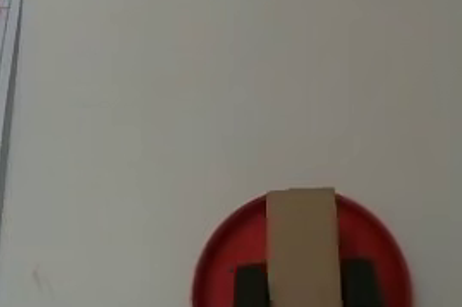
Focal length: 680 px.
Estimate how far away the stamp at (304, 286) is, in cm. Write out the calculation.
Physical span ≈ 1.7 cm
Edge pixels: (268, 289), (340, 285)
Span in the image = √((340 - 268)² + (289 - 285)²) = 72 px
Depth = focal length × physical span / span in the image = 680 × 1.7 / 72 = 16.1 cm
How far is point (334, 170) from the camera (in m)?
0.23
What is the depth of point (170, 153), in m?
0.24
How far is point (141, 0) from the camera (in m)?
0.27
